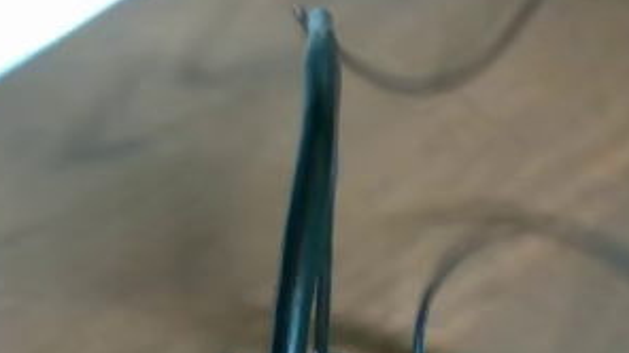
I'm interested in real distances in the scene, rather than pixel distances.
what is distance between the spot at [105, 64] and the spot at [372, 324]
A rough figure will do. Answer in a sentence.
A string stretched from the spot at [105, 64] to the spot at [372, 324] would measure 27 centimeters.
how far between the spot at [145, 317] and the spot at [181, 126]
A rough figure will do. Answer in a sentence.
The Euclidean distance from the spot at [145, 317] to the spot at [181, 126] measures 13 centimeters.
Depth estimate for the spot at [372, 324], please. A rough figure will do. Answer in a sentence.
The z-distance from the camera to the spot at [372, 324] is 40 centimeters.
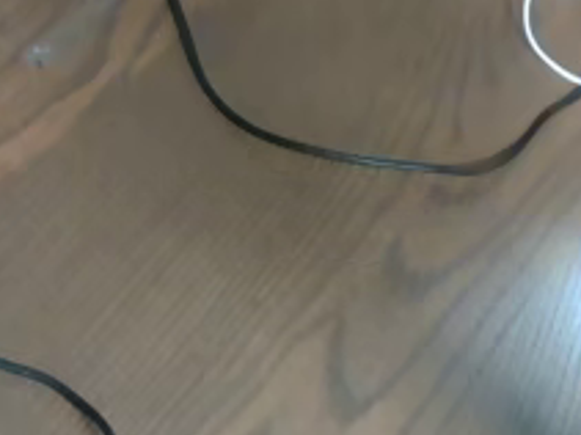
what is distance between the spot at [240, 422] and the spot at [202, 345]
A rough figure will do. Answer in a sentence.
A string stretched from the spot at [240, 422] to the spot at [202, 345] would measure 4 centimeters.
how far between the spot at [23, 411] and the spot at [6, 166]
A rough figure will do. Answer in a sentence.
The Euclidean distance from the spot at [23, 411] to the spot at [6, 166] measures 13 centimeters.
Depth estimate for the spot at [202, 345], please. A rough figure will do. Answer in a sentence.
The z-distance from the camera to the spot at [202, 345] is 47 centimeters.
